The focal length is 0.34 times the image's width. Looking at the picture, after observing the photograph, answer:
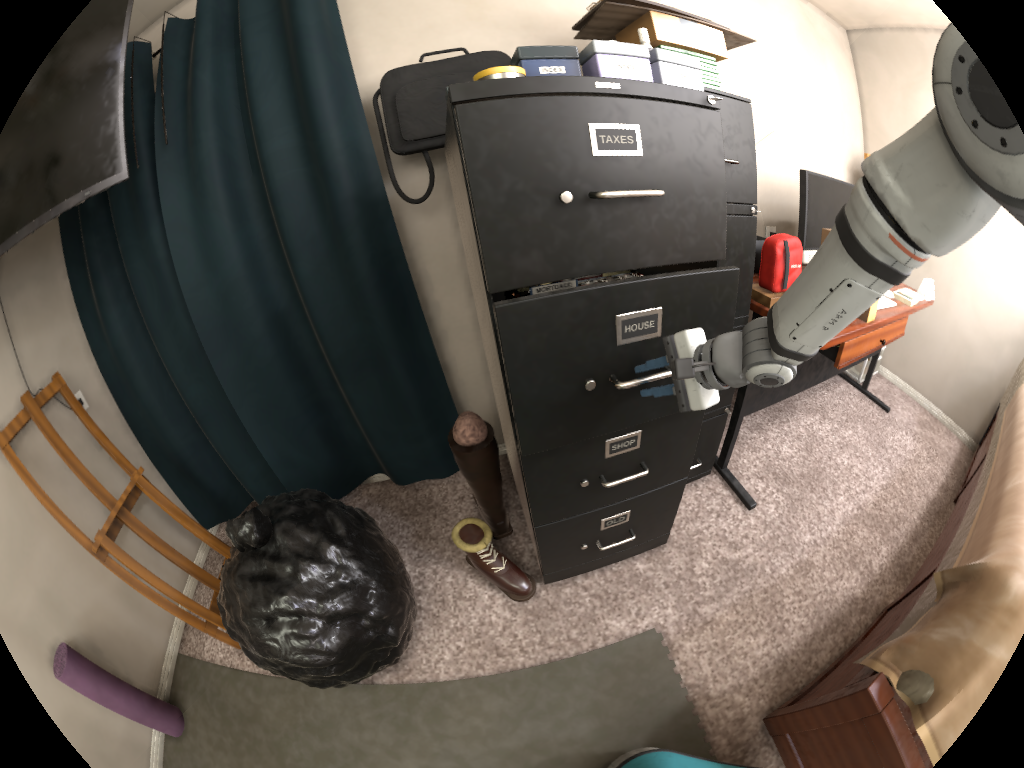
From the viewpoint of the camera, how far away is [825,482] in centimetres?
100.7

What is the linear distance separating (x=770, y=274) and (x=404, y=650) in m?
1.546

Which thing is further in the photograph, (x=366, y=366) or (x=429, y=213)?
(x=366, y=366)

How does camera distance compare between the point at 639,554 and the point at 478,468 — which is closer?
the point at 478,468

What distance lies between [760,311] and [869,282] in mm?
854

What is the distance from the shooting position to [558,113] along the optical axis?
0.365 metres

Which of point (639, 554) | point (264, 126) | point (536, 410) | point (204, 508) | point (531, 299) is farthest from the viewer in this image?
point (204, 508)

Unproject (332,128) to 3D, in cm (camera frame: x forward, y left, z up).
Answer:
(64.5, 47.7, 67.9)

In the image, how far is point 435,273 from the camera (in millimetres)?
1108

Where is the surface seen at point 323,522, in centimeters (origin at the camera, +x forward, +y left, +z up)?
(75.3, 49.2, -36.1)

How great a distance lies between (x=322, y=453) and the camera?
4.002ft

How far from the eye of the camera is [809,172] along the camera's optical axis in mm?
757

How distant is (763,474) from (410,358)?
1.483m

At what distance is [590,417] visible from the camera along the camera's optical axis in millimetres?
591

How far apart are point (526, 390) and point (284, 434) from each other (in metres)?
1.063

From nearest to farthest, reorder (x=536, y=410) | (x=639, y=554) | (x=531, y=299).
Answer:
(x=531, y=299)
(x=536, y=410)
(x=639, y=554)

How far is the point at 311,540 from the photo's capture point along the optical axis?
68.6 cm

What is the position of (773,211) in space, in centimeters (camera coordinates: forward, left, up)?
(117.7, -127.0, 83.8)

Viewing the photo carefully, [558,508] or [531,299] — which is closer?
[531,299]

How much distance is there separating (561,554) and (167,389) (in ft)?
5.507

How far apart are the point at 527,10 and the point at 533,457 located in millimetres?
1396

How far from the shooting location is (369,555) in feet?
2.477

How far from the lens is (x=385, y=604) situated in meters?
0.694
